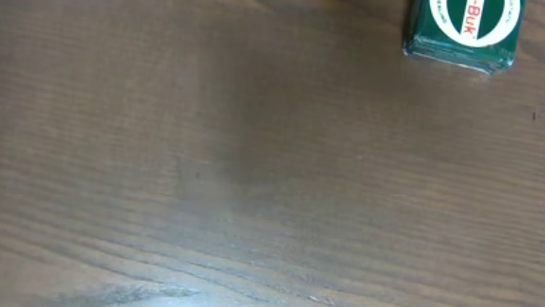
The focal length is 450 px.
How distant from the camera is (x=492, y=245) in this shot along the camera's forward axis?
279mm

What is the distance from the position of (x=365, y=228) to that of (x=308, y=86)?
3.79 inches

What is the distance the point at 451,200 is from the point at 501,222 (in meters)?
0.035

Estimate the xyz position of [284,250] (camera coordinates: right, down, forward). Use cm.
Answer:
(0.8, 6.0, 27.6)

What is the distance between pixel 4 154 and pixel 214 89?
137mm

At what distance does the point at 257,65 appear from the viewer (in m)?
0.291

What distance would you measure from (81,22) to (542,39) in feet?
0.983

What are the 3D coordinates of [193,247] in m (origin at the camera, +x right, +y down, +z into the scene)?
(-0.049, 0.058, 0.276)

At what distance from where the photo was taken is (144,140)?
0.930 ft

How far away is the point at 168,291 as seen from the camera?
272mm

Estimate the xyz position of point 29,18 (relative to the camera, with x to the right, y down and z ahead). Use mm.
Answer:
(-155, -85, 292)

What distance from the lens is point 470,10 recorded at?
0.270m

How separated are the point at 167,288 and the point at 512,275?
0.216 meters

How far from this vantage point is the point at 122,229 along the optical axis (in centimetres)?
27.6

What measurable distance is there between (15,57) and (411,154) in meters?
0.258

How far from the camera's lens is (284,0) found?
0.971ft

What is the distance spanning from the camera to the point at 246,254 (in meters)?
0.276

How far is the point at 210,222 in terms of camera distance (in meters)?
0.278
